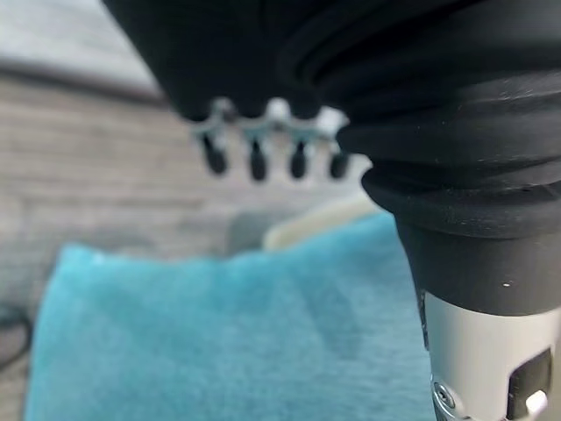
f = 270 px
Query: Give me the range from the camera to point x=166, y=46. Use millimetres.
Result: Approximately 77 millimetres
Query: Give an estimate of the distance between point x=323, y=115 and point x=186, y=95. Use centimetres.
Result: Approximately 8.2 centimetres
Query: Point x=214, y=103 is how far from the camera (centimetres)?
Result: Approximately 10.7 centimetres
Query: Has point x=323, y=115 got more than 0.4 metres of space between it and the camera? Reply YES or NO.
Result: NO
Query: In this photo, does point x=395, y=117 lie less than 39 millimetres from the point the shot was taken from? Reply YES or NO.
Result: NO
